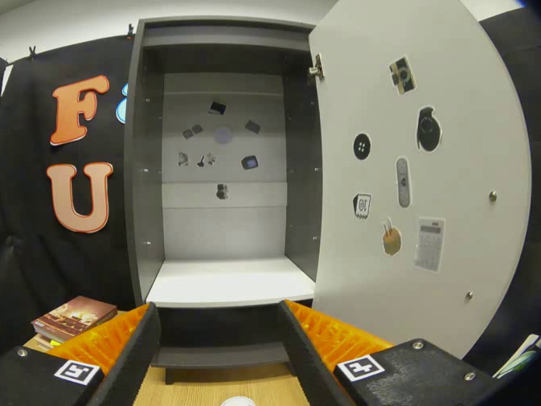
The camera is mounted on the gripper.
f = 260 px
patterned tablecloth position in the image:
Patterned tablecloth not found.
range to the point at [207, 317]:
64 cm.
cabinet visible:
True.
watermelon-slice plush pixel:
Not in frame.
